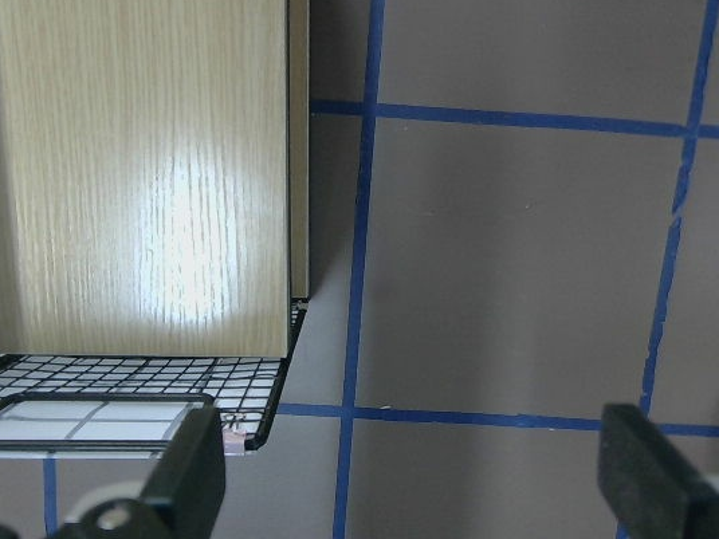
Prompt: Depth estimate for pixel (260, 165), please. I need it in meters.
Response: 0.408 meters

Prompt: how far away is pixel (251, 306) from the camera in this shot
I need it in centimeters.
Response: 42.3 centimeters

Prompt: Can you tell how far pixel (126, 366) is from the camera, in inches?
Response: 16.3 inches

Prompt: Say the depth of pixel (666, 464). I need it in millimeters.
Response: 116 millimeters

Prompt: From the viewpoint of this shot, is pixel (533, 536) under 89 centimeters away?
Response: yes

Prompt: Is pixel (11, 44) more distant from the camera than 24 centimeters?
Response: yes

